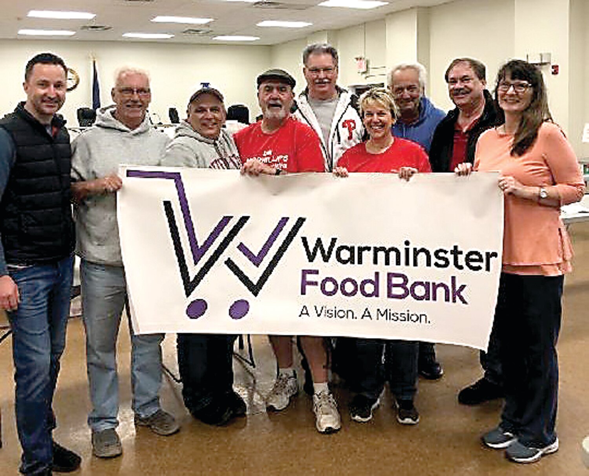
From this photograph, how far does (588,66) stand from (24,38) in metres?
11.5

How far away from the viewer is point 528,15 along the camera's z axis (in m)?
9.25

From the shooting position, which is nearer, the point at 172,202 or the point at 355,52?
the point at 172,202

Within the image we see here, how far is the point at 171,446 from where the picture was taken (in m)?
2.73

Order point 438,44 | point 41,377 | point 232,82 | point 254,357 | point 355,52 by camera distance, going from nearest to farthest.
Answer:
point 41,377 < point 254,357 < point 438,44 < point 355,52 < point 232,82

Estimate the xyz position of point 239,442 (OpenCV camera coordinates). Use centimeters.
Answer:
(-22, 82, 275)

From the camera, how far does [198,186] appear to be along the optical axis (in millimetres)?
2627

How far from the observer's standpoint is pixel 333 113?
10.2 ft

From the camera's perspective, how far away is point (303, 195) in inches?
104

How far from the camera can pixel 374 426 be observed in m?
2.87

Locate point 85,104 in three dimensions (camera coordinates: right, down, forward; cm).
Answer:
(-481, -308, 1575)

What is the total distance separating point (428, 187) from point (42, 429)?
1635 mm

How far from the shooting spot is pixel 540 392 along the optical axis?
2488 millimetres

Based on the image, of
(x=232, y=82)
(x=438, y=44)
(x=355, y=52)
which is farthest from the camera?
(x=232, y=82)

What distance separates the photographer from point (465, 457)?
260 cm

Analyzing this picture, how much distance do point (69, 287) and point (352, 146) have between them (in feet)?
4.31

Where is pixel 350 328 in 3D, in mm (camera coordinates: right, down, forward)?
(219, 352, 2652)

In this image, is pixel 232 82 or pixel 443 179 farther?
pixel 232 82

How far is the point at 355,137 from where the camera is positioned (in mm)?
3035

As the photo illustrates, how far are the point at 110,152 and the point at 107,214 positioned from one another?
0.23 metres

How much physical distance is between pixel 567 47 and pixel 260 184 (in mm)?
7367

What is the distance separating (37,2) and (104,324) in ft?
29.6
